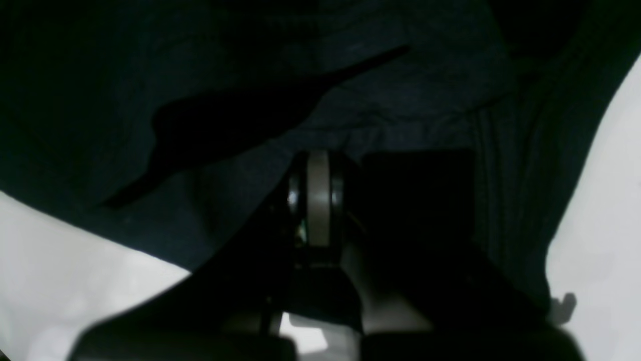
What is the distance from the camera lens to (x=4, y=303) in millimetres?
146

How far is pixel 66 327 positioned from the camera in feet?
0.482
